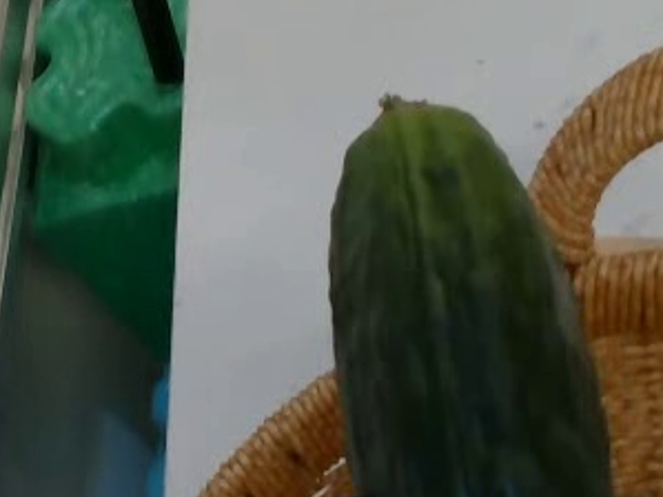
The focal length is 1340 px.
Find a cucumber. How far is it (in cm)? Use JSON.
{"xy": [468, 455], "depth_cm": 15.6}
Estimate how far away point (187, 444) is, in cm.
45.8
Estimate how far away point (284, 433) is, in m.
0.33
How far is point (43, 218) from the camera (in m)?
0.70
